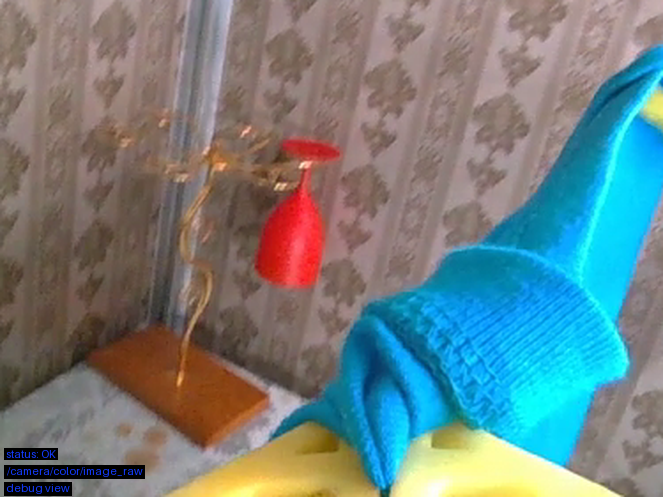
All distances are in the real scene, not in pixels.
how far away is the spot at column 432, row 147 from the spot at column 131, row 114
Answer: Close to 0.370 m.
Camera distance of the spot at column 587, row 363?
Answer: 0.086 m.
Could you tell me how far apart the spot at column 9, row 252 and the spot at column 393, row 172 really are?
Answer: Around 0.443 m.
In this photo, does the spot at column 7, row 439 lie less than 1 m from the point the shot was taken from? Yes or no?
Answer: Yes.
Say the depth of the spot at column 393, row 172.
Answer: It's about 0.852 m away.
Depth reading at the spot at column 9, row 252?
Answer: The spot at column 9, row 252 sits about 0.762 m away.
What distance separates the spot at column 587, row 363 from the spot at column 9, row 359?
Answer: The distance is about 0.853 m.
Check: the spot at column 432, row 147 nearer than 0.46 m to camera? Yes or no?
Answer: No.
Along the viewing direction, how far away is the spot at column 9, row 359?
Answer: That's 0.829 m.
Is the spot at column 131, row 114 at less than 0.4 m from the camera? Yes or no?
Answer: No.
